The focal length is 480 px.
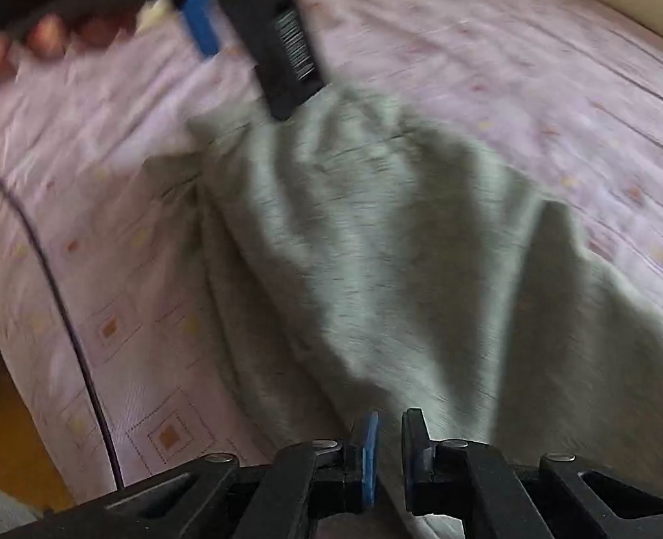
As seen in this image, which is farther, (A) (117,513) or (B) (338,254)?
(B) (338,254)

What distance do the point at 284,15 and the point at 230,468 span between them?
162mm

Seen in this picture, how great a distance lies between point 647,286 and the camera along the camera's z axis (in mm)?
243

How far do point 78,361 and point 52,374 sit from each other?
0.069 feet

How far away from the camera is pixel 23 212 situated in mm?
312

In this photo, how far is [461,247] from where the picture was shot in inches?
9.25

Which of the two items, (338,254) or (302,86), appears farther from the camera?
(338,254)

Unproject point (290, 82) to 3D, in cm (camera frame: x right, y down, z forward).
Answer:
(-1.9, -7.9, 19.2)

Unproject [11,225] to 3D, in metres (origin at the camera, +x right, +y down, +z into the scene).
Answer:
(-0.244, -0.038, 0.307)

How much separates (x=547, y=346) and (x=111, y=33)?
243 mm

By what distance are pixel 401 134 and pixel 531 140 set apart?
4.44 inches

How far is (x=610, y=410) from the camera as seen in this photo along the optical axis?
186 mm

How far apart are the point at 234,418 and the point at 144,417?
4.8 centimetres

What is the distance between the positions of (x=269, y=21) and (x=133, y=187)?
7.07 inches

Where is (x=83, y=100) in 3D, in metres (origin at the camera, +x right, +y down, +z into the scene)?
(-0.236, -0.161, 0.393)

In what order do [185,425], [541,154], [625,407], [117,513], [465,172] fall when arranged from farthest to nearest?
1. [541,154]
2. [465,172]
3. [185,425]
4. [625,407]
5. [117,513]

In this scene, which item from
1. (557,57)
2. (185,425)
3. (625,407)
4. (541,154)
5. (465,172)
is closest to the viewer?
(625,407)

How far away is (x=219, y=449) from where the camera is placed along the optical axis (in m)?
0.21

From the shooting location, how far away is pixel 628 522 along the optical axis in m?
0.05

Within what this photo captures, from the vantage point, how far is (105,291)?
263 millimetres

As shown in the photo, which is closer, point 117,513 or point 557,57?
point 117,513

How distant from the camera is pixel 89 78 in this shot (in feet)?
1.38

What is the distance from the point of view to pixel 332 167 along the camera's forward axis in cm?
26.8
